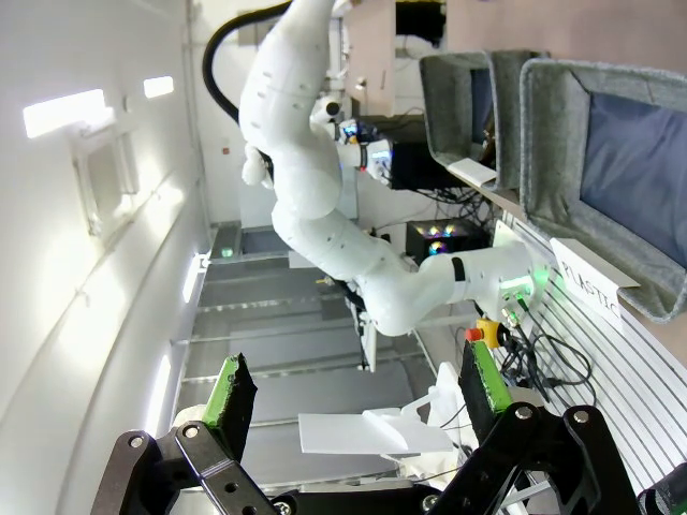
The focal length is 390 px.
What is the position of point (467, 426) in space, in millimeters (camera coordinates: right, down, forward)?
(332, 434, 955)

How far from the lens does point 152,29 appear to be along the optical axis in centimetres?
325.2

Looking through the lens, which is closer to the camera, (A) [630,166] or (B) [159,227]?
(A) [630,166]

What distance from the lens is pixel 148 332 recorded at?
2862 millimetres

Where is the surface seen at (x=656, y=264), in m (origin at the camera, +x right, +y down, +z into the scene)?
(0.355, -0.001, 0.343)

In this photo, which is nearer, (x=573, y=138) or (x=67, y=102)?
(x=573, y=138)

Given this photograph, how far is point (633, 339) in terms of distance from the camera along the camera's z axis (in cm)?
52.6

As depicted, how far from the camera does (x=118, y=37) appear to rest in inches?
99.73

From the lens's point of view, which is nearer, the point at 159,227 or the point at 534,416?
the point at 534,416

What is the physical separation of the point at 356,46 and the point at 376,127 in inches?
21.76

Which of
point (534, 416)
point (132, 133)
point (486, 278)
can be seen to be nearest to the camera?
point (534, 416)

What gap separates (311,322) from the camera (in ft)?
13.76

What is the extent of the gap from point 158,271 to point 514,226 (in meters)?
3.20

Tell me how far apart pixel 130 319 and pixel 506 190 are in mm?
2754

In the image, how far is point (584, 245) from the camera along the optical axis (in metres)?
0.43

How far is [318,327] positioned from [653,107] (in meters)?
3.95

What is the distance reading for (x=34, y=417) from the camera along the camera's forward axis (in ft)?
4.26

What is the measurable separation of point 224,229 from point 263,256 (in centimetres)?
94.4

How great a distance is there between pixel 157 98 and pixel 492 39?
388.8 cm

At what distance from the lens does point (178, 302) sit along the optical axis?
3745 millimetres

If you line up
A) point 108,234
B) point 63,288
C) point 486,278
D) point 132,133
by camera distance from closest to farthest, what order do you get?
1. point 486,278
2. point 63,288
3. point 108,234
4. point 132,133

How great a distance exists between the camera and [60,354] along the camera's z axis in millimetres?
1625

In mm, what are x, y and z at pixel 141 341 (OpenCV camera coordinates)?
(-1550, 585, 2673)
